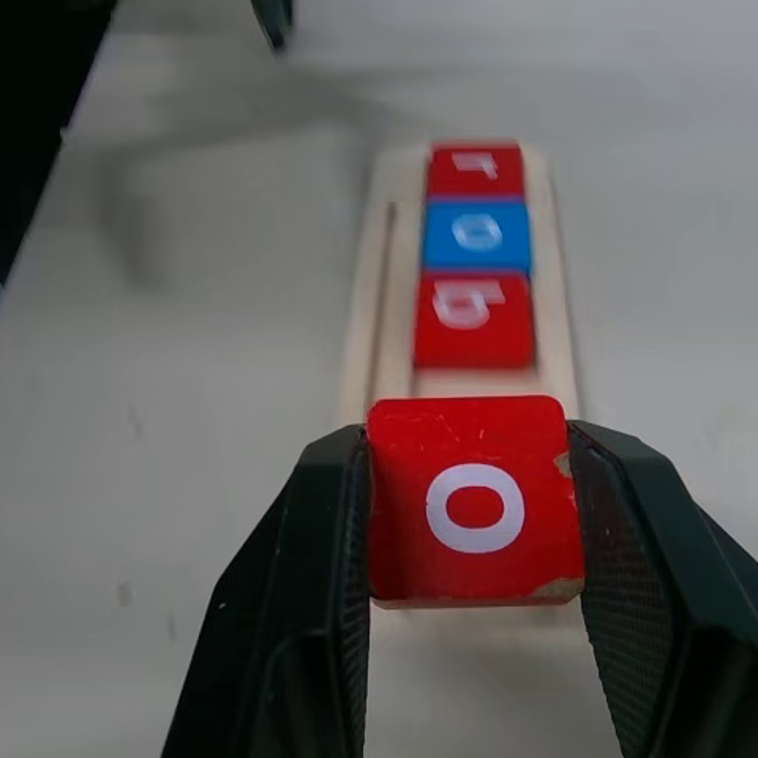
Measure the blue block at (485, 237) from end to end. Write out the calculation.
Actual size ≈ 3.2 cm
Opposite edges: (424, 237), (529, 237)
Size in pixels = 529 − 424 = 105 px
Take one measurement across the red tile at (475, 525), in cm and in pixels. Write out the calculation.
Actual size ≈ 3.0 cm
Opposite edges: (473, 399), (477, 604)
Size in pixels = √((477 − 473)² + (604 − 399)²) = 205 px
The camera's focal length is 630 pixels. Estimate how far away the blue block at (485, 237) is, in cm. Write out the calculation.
Depth = focal length × actual size / size in pixels = 630 × 3.2 / 105 = 19.2 cm
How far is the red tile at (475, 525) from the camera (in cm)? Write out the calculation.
Depth = focal length × actual size / size in pixels = 630 × 3.0 / 205 = 9.2 cm
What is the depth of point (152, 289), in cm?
19.6
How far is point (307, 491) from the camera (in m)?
0.078
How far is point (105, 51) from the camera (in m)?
0.290
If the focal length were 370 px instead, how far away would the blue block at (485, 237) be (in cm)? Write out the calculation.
Depth = focal length × actual size / size in pixels = 370 × 3.2 / 105 = 11.3 cm
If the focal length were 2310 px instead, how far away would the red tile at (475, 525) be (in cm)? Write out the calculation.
Depth = focal length × actual size / size in pixels = 2310 × 3.0 / 205 = 33.8 cm
